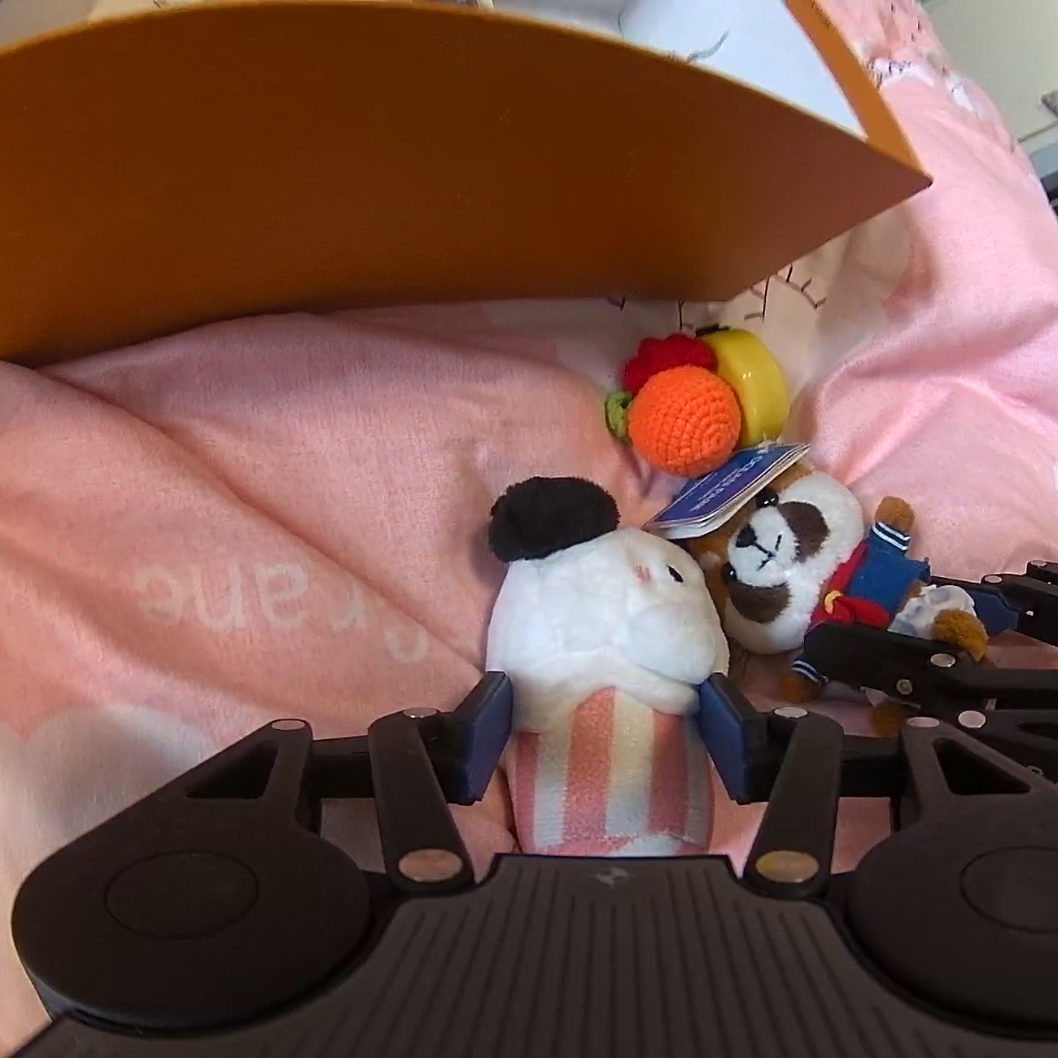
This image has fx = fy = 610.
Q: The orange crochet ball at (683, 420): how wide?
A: Approximately 4.0 cm.
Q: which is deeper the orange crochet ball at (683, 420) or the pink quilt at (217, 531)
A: The orange crochet ball.
